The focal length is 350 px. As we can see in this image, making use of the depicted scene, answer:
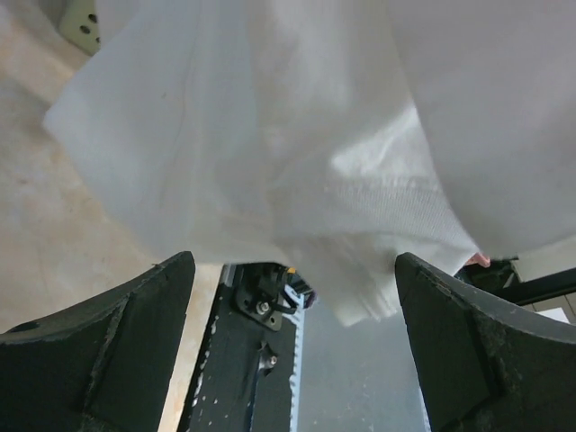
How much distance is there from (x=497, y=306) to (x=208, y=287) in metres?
0.283

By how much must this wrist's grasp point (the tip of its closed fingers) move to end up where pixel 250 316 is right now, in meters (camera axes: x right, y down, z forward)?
(-0.043, 0.081, 0.205)

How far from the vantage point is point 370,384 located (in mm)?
500

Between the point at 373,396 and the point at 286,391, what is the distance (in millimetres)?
198

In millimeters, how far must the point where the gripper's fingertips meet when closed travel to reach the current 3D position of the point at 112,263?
183

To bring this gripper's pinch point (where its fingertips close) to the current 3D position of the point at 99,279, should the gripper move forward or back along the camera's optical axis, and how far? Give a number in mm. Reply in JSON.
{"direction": "forward", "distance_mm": 105}

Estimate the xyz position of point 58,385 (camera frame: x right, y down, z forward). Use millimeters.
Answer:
(-44, 32, 65)

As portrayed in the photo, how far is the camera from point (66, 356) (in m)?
0.067

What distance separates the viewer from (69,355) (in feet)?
0.225

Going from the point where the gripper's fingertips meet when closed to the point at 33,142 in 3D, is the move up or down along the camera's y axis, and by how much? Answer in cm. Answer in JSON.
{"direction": "up", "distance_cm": 7.4}

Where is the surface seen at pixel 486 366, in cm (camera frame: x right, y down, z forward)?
(4.4, 3.4, 7.9)

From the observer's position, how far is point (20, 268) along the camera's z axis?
0.712 ft

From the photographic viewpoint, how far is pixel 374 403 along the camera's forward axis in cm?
48.7

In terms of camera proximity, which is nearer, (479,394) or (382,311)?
(479,394)

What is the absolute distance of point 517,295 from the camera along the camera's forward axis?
4193mm

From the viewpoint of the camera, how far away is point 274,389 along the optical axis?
344mm

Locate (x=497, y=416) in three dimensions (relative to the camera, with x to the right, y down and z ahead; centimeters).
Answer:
(4.4, 4.3, 7.5)

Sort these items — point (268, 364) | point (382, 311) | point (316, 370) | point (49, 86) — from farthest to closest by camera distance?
point (316, 370) → point (268, 364) → point (49, 86) → point (382, 311)

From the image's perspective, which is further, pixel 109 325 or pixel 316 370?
pixel 316 370

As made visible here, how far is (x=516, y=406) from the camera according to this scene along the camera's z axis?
68 millimetres

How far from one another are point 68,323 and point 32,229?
0.661 ft

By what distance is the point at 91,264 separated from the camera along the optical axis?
25.4 cm

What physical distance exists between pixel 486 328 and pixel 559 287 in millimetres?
4906

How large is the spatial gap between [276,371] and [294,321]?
7.1 centimetres

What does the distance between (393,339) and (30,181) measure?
1.942 feet

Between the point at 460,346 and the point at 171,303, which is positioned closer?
the point at 460,346

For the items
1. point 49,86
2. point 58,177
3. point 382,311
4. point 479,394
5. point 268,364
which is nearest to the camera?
point 479,394
